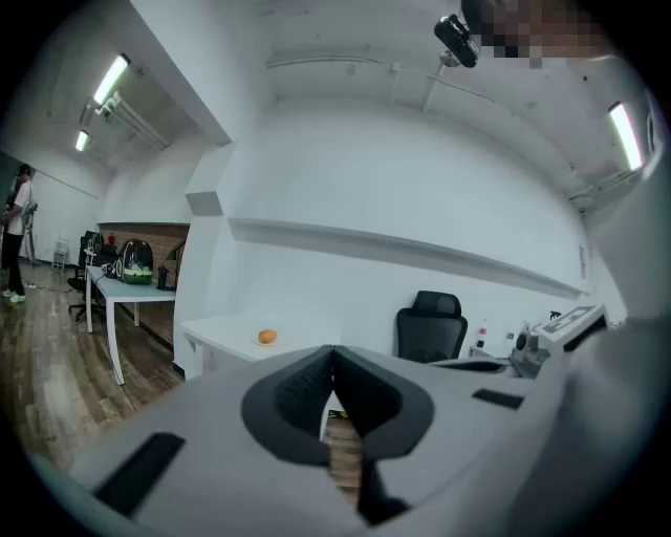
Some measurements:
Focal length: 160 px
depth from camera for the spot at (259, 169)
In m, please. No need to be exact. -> 1.15 m or so.
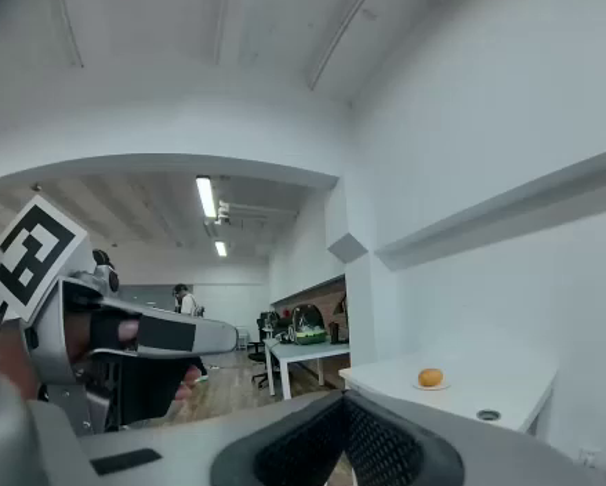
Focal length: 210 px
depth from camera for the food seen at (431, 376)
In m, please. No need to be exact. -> 0.54 m or so.
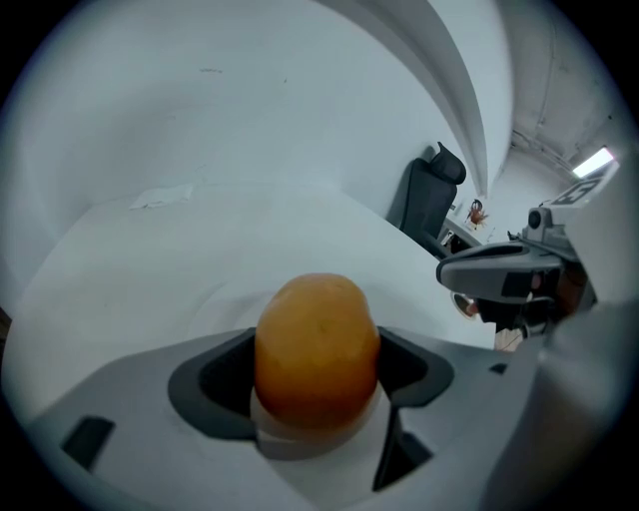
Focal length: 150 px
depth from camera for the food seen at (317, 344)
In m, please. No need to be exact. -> 0.05 m or so.
